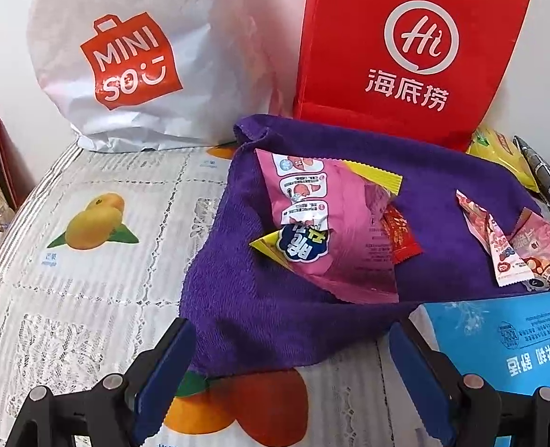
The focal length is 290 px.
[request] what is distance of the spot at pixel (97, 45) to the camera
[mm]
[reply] The depth is 192 millimeters.
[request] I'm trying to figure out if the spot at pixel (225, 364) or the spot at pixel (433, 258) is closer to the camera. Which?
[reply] the spot at pixel (225, 364)
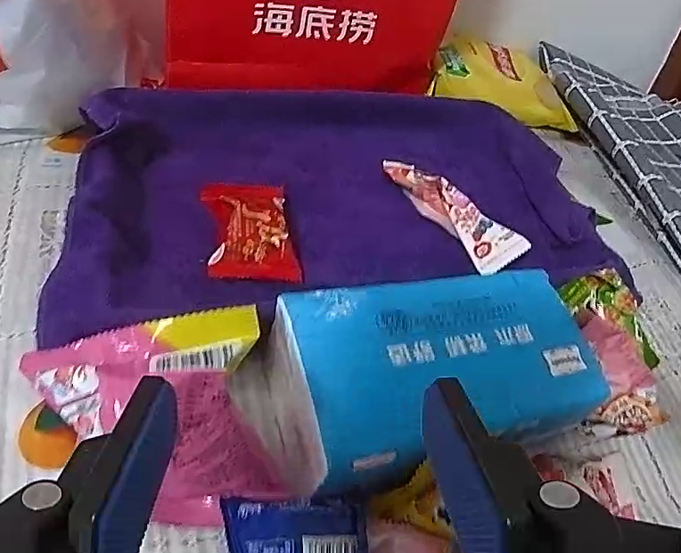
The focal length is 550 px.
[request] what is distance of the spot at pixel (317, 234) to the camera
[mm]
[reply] The depth is 356 millimeters.
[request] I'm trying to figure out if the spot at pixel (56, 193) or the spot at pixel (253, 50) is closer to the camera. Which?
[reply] the spot at pixel (56, 193)
